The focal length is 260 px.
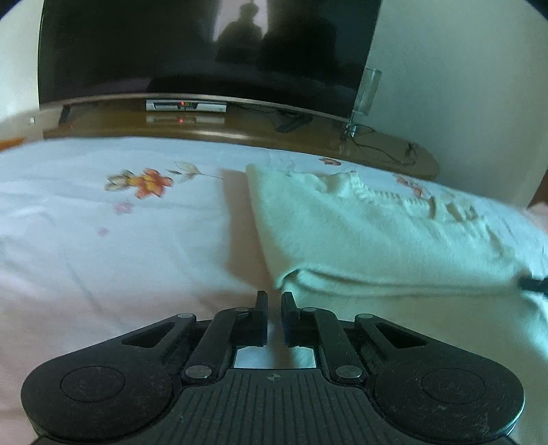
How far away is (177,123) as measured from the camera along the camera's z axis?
0.664m

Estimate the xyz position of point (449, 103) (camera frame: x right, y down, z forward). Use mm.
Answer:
(841, -628, 876)

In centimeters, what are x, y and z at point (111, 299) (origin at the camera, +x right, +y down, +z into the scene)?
(-8.9, 3.5, 11.6)

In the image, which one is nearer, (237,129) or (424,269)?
(424,269)

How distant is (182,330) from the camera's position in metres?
0.080

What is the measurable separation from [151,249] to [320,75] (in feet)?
2.380

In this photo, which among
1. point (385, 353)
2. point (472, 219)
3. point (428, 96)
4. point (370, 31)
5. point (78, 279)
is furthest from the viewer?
point (428, 96)

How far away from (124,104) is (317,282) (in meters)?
0.874

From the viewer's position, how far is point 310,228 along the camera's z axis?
19.4cm

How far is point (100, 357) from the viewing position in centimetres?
5.5

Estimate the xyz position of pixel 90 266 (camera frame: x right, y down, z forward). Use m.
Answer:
(-0.113, 0.019, 0.127)

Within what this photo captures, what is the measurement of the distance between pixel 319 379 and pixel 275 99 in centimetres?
77.8

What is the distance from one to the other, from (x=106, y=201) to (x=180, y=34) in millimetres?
663

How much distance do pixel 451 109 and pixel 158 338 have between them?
1375 mm

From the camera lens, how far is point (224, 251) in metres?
0.164

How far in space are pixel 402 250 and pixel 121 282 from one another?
216 mm

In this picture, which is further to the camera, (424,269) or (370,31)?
(370,31)

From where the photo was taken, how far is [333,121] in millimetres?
888

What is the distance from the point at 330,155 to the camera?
65.9cm

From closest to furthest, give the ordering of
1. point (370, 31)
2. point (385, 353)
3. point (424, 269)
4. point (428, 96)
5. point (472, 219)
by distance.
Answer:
point (385, 353) → point (424, 269) → point (472, 219) → point (370, 31) → point (428, 96)

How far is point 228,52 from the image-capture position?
582 millimetres

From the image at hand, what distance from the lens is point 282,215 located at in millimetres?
198
